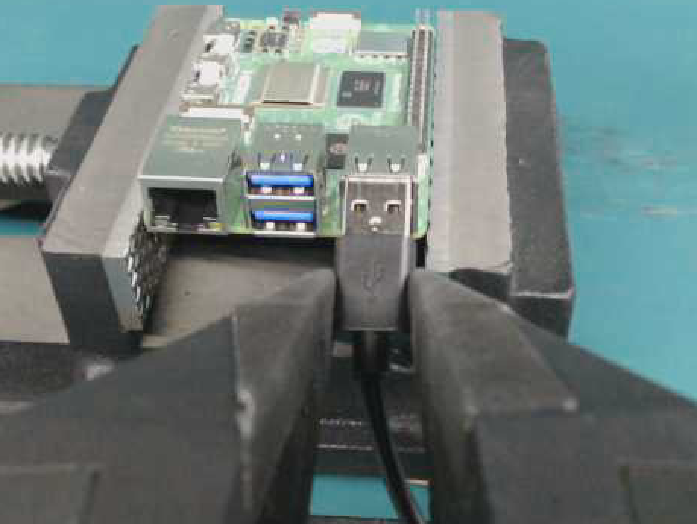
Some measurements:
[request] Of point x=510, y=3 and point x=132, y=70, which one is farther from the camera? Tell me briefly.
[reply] I think point x=510, y=3.
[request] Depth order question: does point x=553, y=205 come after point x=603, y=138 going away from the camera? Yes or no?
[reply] No
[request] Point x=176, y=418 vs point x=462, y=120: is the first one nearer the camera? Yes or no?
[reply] Yes
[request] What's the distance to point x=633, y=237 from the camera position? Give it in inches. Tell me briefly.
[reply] About 11.1 inches from the camera.
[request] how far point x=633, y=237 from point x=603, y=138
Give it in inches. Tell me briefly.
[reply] Somewhere around 2.0 inches.
